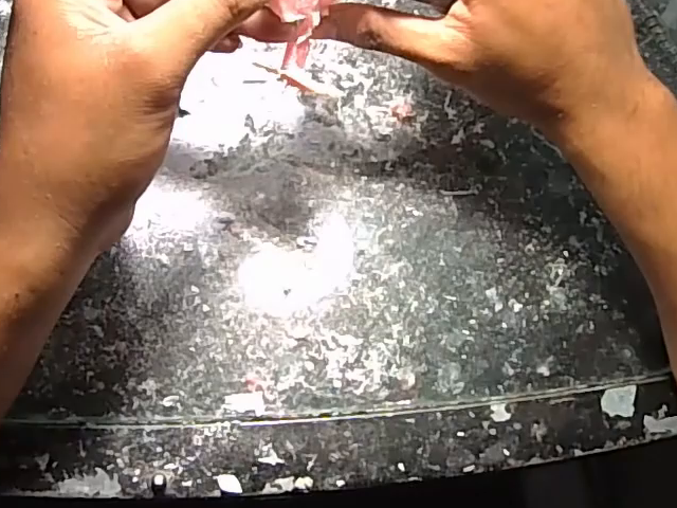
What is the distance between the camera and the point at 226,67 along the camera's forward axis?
0.334m

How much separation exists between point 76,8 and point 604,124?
0.687 ft

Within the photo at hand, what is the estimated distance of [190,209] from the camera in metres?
0.305

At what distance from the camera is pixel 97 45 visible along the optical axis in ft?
0.599

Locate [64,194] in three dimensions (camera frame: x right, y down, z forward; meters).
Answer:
(-0.084, -0.018, 0.186)

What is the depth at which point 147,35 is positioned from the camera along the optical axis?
0.600 ft

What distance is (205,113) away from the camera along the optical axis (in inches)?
12.89

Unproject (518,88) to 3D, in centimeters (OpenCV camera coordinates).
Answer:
(7.5, -6.9, 25.7)

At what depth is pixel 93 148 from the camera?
0.605ft

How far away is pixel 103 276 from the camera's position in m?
0.286

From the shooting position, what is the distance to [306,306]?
0.971ft

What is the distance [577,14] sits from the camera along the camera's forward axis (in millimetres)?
243

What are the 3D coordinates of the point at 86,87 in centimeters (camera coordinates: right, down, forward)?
(-7.6, -5.0, 18.1)

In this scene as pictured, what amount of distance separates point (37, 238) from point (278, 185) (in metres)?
0.147
